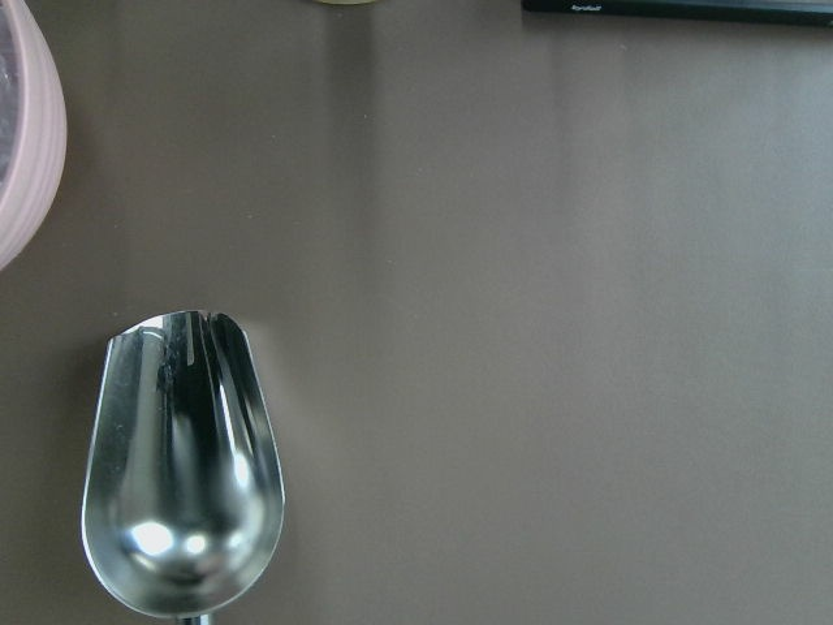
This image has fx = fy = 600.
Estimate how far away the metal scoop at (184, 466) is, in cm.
29.8
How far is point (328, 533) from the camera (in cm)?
33.3
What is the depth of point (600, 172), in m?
0.333
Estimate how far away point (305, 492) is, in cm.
33.2
